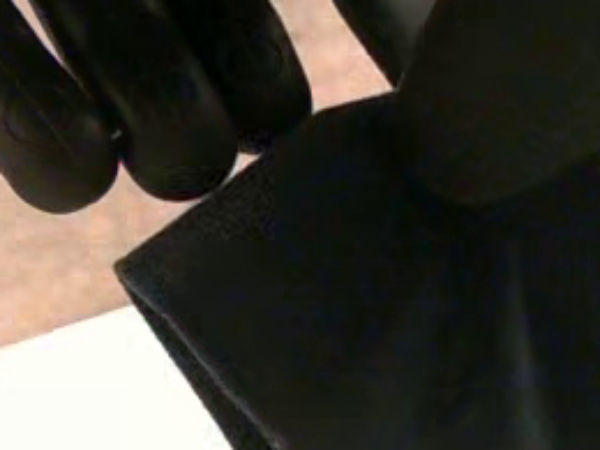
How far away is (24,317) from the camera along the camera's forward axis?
0.649 metres

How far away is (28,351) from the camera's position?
2.067ft

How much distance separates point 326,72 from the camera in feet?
2.347

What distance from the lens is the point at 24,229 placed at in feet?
2.080

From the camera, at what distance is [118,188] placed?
0.657 m

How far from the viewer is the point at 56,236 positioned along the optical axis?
0.645m
